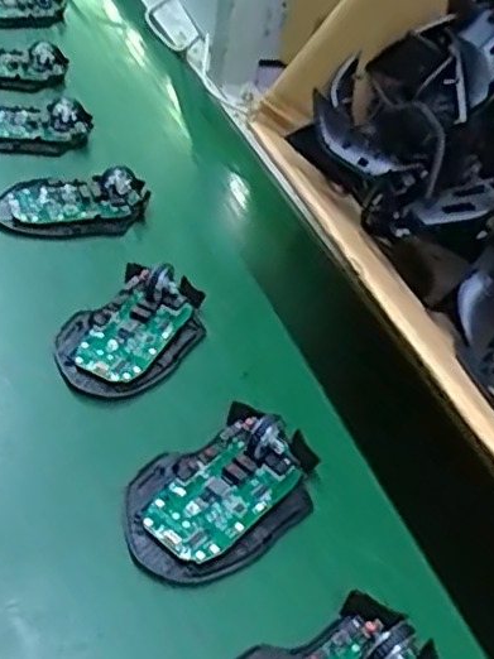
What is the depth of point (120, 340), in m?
0.493
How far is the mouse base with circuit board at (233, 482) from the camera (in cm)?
41.9
